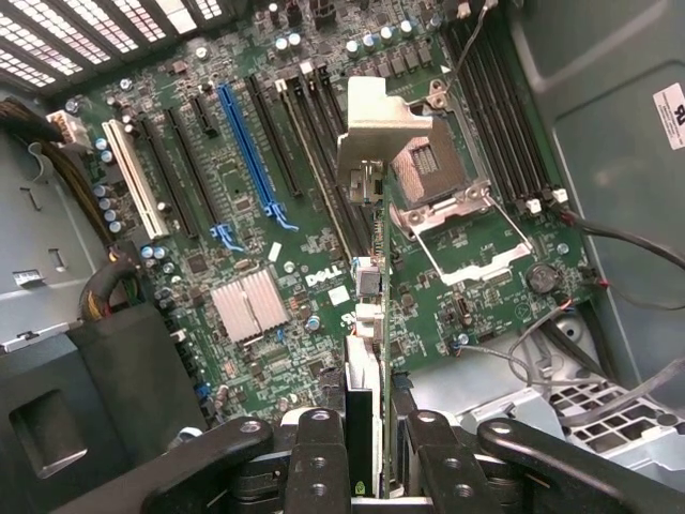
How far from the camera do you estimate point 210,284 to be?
0.310 meters

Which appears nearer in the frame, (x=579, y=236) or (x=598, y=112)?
(x=598, y=112)

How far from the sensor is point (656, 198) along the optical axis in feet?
0.771

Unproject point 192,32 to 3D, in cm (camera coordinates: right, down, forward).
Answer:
(-10.5, -16.1, 29.3)

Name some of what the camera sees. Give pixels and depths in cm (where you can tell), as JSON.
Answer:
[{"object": "silvery folded bracket", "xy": [380, 124]}, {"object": "ribbed metal heatsink", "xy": [247, 304], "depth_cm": 30.3}, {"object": "green motherboard", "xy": [268, 214], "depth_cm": 29.7}]

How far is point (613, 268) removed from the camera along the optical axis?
0.298 metres

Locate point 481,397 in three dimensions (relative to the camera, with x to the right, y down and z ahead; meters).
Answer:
(0.113, 0.109, 0.338)

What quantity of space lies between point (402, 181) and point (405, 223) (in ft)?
0.100

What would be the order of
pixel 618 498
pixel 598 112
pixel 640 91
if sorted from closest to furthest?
pixel 618 498, pixel 640 91, pixel 598 112

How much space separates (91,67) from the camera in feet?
0.940

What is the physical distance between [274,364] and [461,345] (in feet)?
0.450

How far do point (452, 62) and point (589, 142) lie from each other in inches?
4.34

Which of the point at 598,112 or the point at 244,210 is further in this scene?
the point at 244,210

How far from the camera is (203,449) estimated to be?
0.092m

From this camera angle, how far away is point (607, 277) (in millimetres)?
308

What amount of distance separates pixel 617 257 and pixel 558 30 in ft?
0.511

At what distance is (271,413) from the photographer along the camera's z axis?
317 mm

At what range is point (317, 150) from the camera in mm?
303
